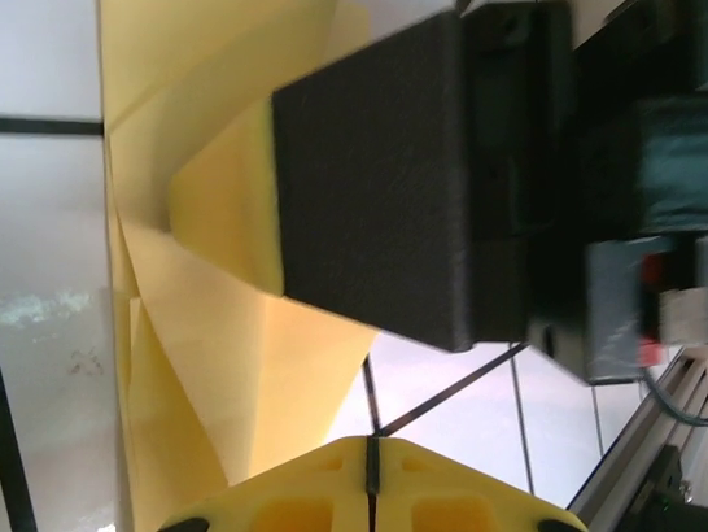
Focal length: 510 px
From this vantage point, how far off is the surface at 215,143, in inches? 3.9 in.
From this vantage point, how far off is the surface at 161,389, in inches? 4.7 in.
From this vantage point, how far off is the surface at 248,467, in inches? 5.3 in.
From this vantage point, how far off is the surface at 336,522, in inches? 2.5 in.
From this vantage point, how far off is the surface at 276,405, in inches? 5.6 in.
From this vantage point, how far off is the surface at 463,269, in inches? 3.5 in.
